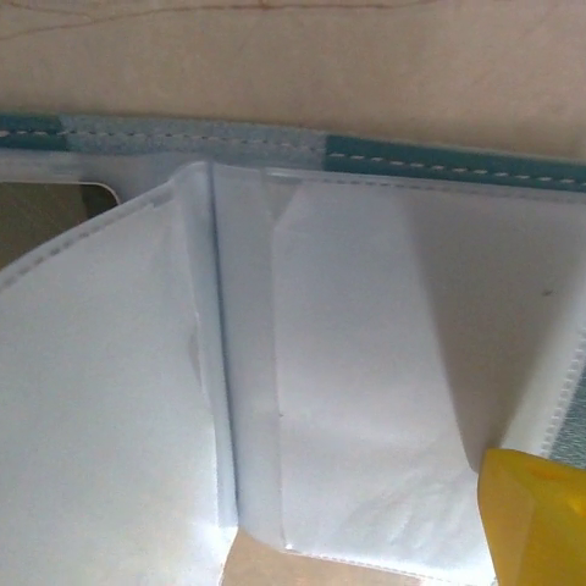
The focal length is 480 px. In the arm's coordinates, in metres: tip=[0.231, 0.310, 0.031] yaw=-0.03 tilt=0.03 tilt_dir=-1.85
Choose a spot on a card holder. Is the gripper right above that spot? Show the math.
Card holder: pixel (319, 342)
Where the gripper would land: (332, 451)
Offset right in the image: about -0.002 m
Offset up in the image: about 0.026 m
Image right, in the arm's axes = (cos(yaw), sin(yaw)) = (cos(-0.03), sin(-0.03)) = (1.000, -0.030)
Image up, in the arm's axes = (-sin(yaw), cos(yaw)) = (0.030, 1.000)
Move = offset right * image right + offset up * image up = -0.002 * (1.000, -0.030) + 0.026 * (0.030, 1.000) = (-0.001, 0.026) m
Goal = tip + move = (0.231, 0.310) + (-0.001, 0.026) = (0.230, 0.336) m
Length of the move = sqrt((-0.001)^2 + 0.026^2) = 0.026 m
Lined up (within 0.02 m)? 0.026 >= 0.02, so no
